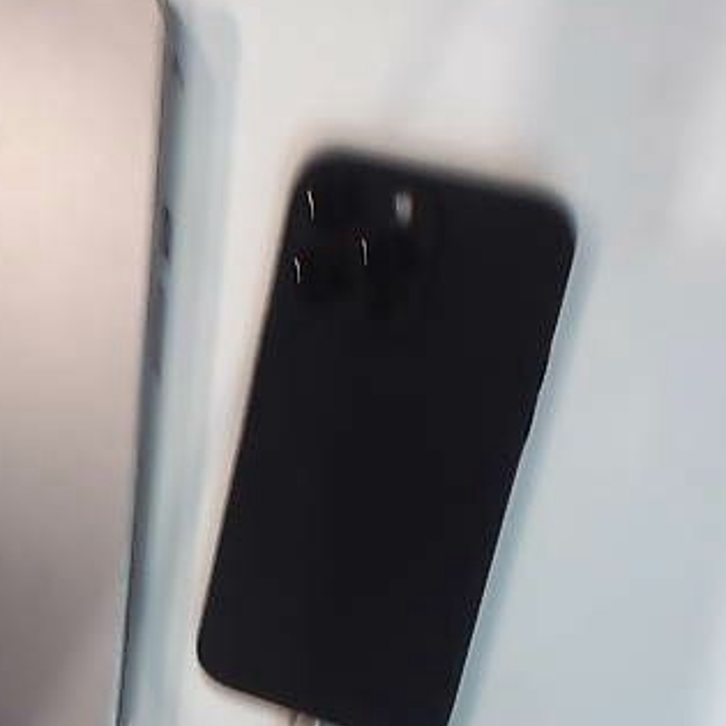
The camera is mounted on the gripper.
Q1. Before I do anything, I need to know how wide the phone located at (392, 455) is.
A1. It's about 0.079 m across.

